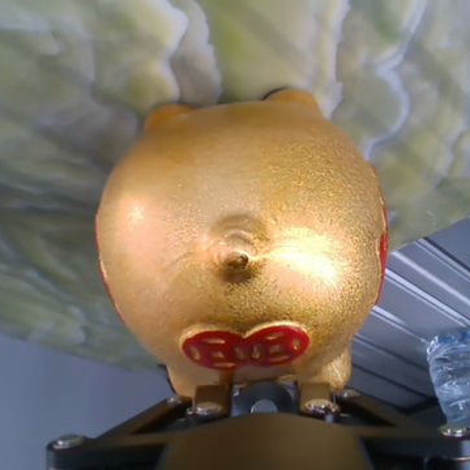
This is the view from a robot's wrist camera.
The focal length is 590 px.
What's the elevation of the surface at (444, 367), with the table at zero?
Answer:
approx. 1.2 inches
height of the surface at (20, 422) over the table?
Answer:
approx. 0.8 inches
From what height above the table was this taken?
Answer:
approx. 8.6 inches
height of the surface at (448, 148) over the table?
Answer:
approx. 0.0 inches
